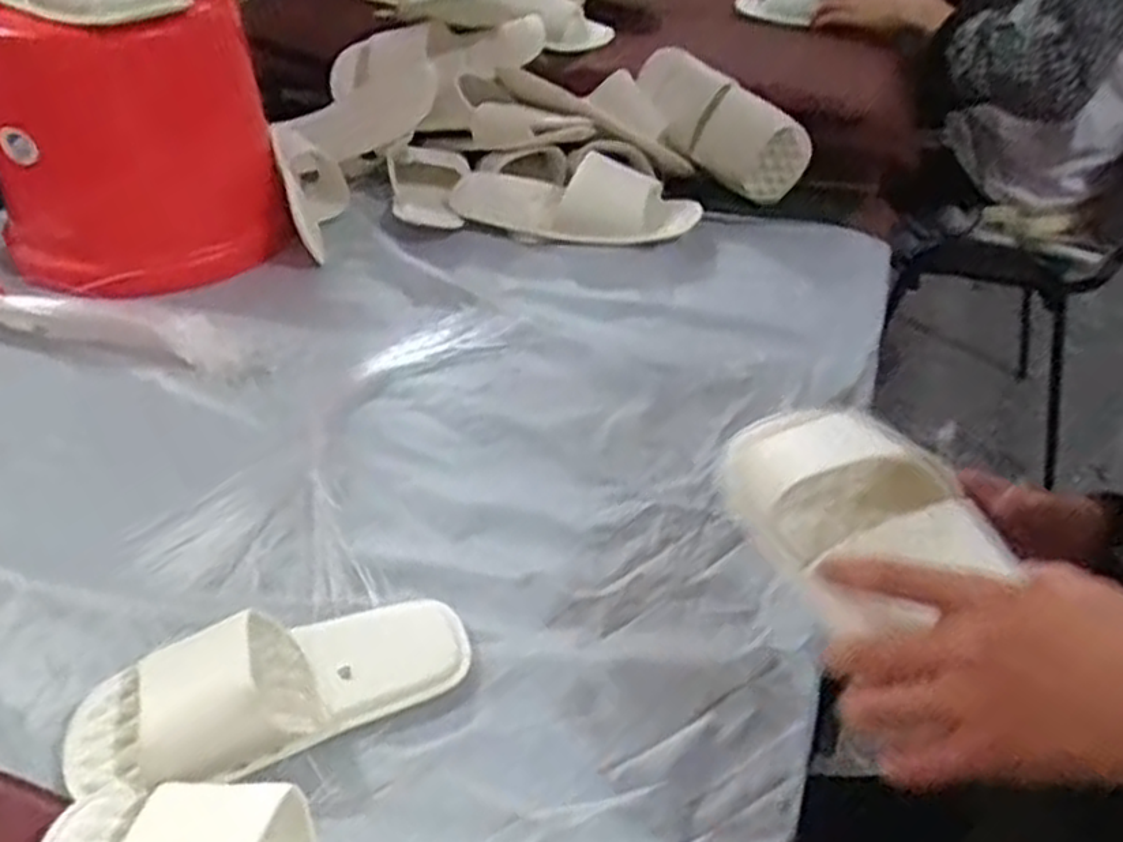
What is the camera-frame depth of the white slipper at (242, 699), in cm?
59.3
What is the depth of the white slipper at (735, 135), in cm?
109.0
